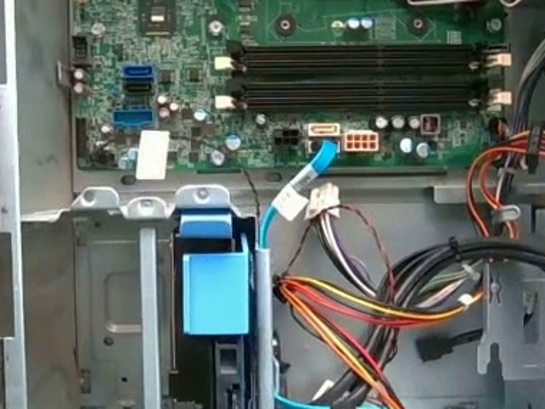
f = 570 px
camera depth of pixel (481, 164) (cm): 31.8
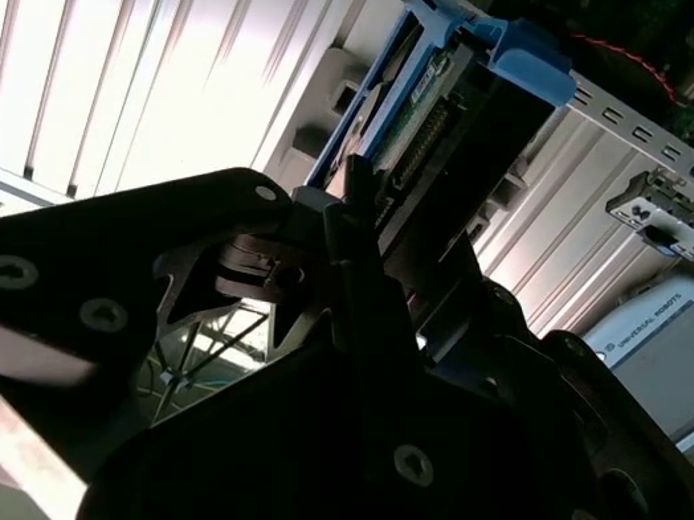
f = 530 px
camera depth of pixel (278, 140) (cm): 46.2
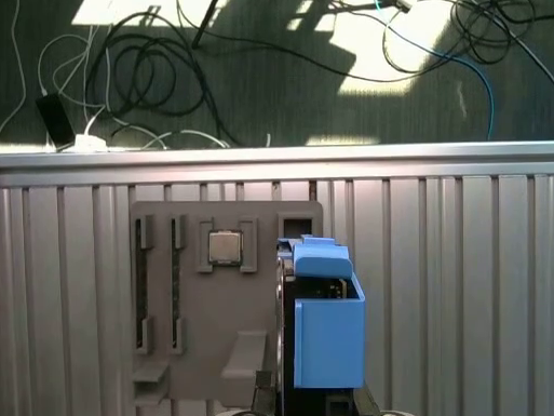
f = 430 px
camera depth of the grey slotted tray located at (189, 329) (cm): 46.3
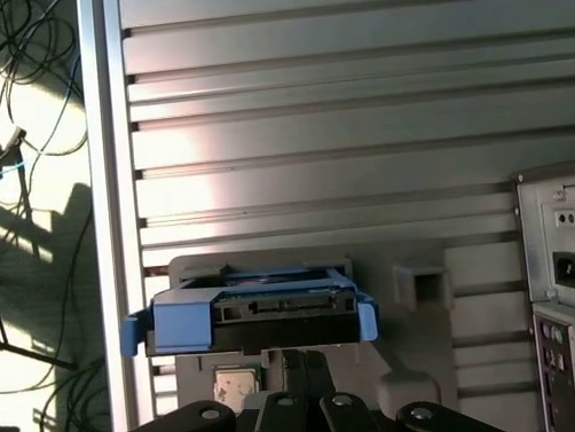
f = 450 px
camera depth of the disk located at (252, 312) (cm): 21.2
